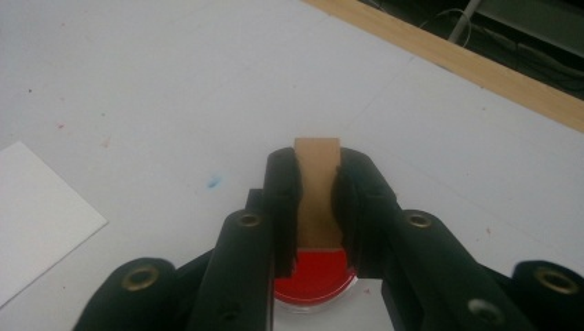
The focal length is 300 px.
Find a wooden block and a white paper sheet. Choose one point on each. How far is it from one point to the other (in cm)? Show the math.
Wooden block: pixel (317, 149), depth ≈ 10.4 cm
White paper sheet: pixel (50, 219), depth ≈ 19.7 cm
Offset across the image ≈ 17.4 cm
Depth offset = 19.7 − 10.4 = 9.3 cm
Straight-line distance = √(offset across the image² + depth offset²) = √(17.4² + 9.3²) = 19.7 cm
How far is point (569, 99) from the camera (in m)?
0.347
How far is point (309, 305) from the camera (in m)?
0.167
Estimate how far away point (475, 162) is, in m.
0.258
